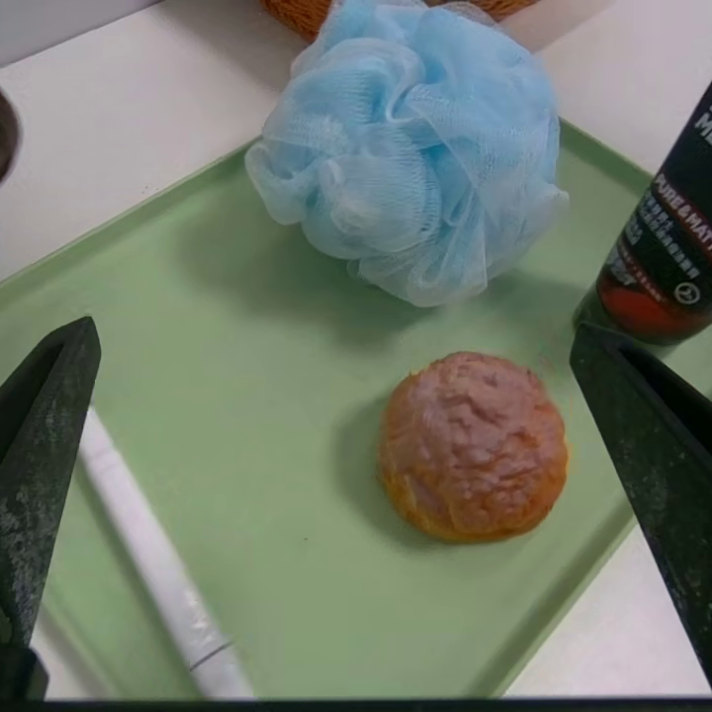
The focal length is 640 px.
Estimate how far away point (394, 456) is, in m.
0.245
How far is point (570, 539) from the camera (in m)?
0.262
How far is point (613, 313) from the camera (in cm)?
28.9
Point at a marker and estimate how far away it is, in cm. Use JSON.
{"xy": [161, 554], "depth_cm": 23.7}
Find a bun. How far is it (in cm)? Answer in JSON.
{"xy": [474, 447], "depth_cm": 22.0}
